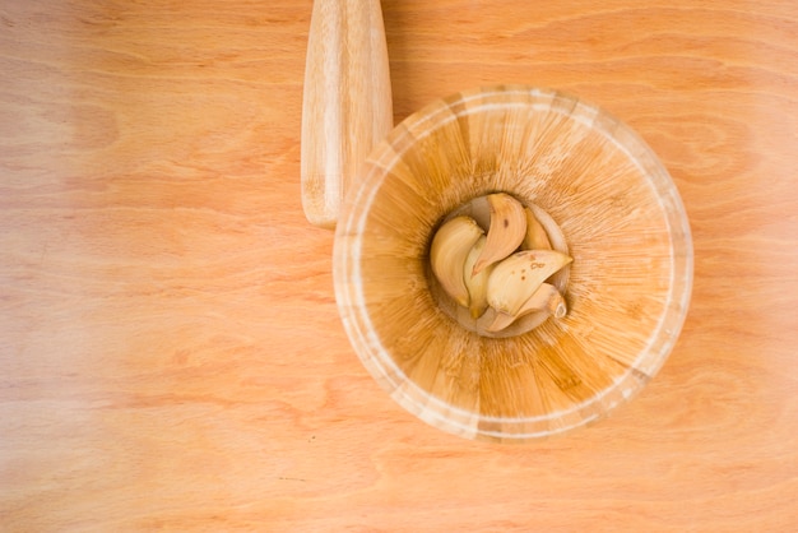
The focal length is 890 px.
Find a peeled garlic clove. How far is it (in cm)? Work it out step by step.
Pixel: (454, 255)
Edge pixels: (450, 295), (457, 217)
Size in the image = √((457 − 450)² + (295 − 217)²) = 78 px
Actual size ≈ 2.7 cm
Distance from the camera = focal length × actual size ÷ size in the image = 890 × 2.7 ÷ 78 = 30.8 cm
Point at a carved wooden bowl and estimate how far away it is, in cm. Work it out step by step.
Pixel: (594, 231)
Edge pixels: (342, 315), (683, 213)
Size in the image = √((683 − 342)² + (315 − 213)²) = 356 px
Actual size ≈ 11.7 cm
Distance from the camera = focal length × actual size ÷ size in the image = 890 × 11.7 ÷ 356 = 29.2 cm
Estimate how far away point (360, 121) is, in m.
0.309
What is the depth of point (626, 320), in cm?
29.5
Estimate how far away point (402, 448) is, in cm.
33.9
